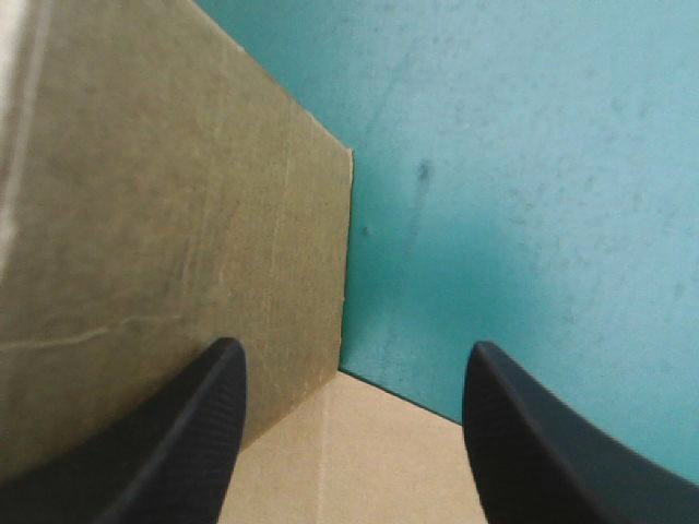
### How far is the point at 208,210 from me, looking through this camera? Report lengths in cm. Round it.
~12cm

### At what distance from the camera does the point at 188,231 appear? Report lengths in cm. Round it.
~11cm

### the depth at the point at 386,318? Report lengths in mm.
~243mm

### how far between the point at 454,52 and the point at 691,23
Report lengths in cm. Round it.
~9cm

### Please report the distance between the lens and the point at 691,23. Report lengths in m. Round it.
~0.21m

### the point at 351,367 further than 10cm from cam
Yes

